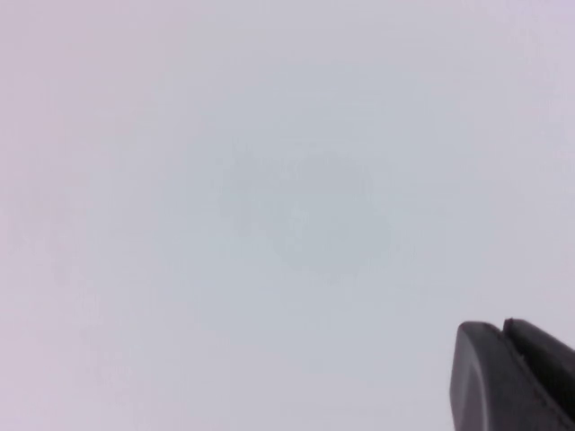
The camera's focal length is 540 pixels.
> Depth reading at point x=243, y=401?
0.391 m
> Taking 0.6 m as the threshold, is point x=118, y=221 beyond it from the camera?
no
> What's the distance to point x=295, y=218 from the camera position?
0.383 m
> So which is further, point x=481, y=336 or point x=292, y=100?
point x=292, y=100
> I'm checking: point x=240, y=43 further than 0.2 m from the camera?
yes
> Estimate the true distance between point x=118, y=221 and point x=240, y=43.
0.155 m
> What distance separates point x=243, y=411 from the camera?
0.390 m
